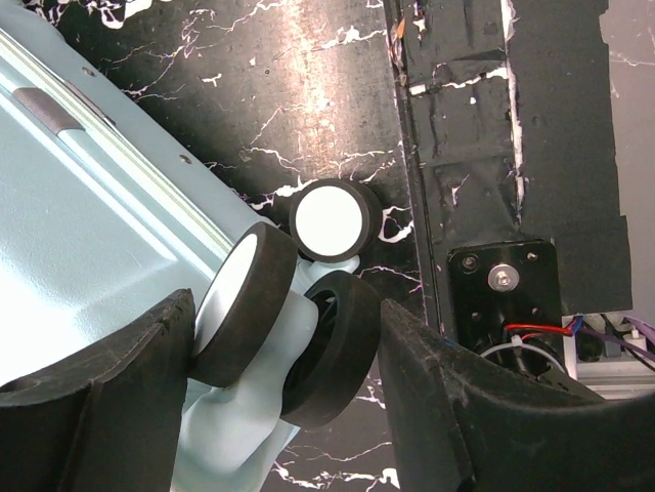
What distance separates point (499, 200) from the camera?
311 millimetres
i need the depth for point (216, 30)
321 millimetres
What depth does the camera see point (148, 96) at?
343 millimetres
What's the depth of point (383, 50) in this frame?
303 millimetres
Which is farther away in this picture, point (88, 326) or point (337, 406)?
Point (88, 326)
